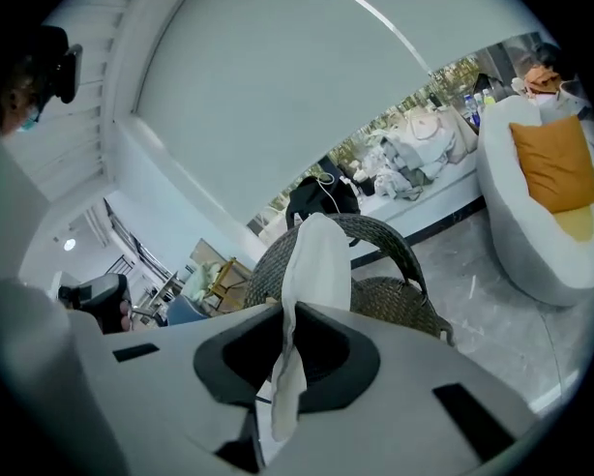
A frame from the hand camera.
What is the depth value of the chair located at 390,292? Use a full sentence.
The camera sees the chair located at 390,292 at a depth of 384 millimeters.
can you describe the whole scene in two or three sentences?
it's a tilted fisheye view of an indoor room, with a pale gripper in the foreground holding a thin whitish item. behind it are a dark woven chair, a cluttered window ledge with clothes and bags, and a white sofa with an orange cushion. part of a person wearing a face mask and some dark headgear shows at the upper left.
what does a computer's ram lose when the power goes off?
the data stored in it
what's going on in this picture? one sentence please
a gripper is holding something thin and whitish in a bright room with a woven chair, a white sofa and a large window covered by a pale blind.
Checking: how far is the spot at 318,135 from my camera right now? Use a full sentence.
Relative to the camera, the spot at 318,135 sits at a depth of 725 millimeters.
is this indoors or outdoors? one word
indoors
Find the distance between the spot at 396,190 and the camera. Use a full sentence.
The spot at 396,190 lies at roughly 617 millimeters from the camera.
